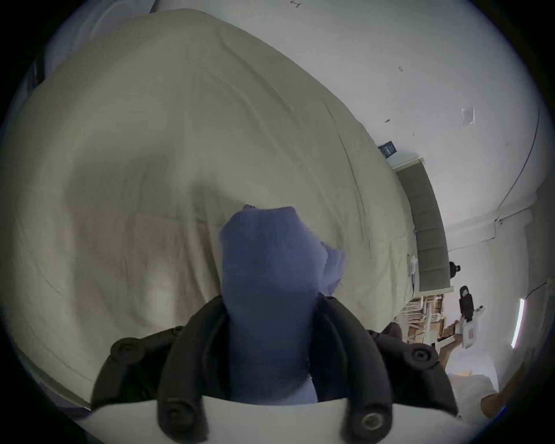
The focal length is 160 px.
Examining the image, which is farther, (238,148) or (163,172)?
(238,148)

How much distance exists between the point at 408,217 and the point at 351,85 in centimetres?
100.8

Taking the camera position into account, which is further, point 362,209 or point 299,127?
point 362,209

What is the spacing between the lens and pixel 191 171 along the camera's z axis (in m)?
0.16

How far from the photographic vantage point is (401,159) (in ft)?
3.91

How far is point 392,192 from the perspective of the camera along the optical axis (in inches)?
32.68

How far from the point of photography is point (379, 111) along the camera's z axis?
2.621 ft

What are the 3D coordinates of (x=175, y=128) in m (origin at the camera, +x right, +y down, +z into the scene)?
(-0.121, -0.112, 0.149)

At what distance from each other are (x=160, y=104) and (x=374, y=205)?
0.61 m

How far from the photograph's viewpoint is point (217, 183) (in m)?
0.17

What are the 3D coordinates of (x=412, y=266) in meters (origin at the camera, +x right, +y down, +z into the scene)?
(0.920, 0.302, 0.843)

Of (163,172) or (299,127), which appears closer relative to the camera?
(163,172)

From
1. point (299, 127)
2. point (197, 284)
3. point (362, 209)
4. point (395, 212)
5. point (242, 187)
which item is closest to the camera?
point (197, 284)

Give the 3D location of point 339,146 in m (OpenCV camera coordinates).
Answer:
(0.183, -0.226, 0.430)

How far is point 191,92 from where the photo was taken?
0.17m

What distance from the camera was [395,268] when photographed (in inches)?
21.93

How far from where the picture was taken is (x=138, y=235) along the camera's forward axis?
11.1 cm

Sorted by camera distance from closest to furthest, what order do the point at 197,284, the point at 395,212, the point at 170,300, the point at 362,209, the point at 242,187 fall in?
the point at 170,300 < the point at 197,284 < the point at 242,187 < the point at 362,209 < the point at 395,212

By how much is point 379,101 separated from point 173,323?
4.283 feet

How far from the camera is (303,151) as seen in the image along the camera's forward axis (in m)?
0.29

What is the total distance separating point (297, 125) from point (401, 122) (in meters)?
1.15

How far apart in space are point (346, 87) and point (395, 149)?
30.31 inches

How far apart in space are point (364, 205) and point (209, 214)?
421mm
